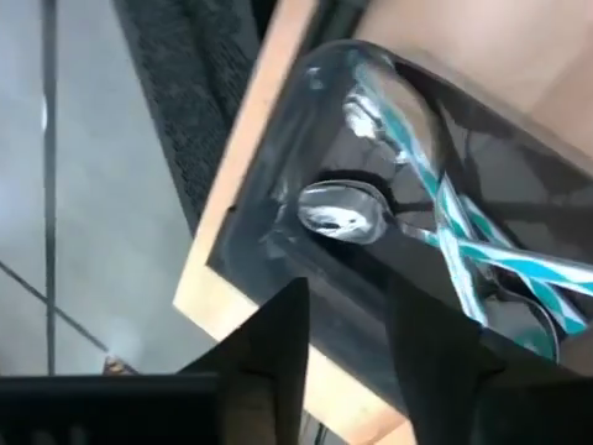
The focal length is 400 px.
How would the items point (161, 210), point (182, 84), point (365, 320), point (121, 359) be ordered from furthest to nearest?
point (121, 359) → point (161, 210) → point (182, 84) → point (365, 320)

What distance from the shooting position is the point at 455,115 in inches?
7.79

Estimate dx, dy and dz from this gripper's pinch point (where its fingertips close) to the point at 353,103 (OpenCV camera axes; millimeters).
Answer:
(15, -81, 94)

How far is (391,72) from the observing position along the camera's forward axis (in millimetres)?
188

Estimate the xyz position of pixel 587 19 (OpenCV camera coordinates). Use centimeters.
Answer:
(11.9, -8.3, 15.9)

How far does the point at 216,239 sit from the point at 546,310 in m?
0.206

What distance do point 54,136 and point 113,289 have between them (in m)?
0.802

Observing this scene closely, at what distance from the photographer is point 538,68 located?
174 millimetres

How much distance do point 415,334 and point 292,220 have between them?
178 mm

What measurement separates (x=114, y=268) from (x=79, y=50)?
3.322 ft

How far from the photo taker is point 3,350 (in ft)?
11.261

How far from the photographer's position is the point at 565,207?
0.194m

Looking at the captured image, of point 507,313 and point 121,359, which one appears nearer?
point 507,313

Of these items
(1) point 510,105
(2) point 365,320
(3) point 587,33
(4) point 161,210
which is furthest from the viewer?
(4) point 161,210

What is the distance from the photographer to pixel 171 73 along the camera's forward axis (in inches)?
21.42

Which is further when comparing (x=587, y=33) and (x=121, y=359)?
(x=121, y=359)

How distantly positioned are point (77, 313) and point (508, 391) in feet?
9.087

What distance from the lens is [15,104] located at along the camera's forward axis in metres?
1.757

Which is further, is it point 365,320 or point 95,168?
point 95,168

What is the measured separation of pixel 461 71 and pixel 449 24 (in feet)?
0.072

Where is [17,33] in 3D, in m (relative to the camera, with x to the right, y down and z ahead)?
(-1.051, -0.712, 1.542)

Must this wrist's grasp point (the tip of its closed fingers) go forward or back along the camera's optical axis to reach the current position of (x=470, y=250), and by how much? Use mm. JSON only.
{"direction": "forward", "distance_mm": 80}

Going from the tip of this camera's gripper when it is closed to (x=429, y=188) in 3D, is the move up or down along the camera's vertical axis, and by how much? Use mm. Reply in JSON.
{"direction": "up", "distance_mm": 36}

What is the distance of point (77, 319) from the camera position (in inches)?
97.01

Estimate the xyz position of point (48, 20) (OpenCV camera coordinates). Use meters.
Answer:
(-0.873, -0.713, 1.437)

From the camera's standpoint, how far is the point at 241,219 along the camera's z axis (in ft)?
0.831

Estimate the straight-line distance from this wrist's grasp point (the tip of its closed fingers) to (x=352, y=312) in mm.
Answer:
143
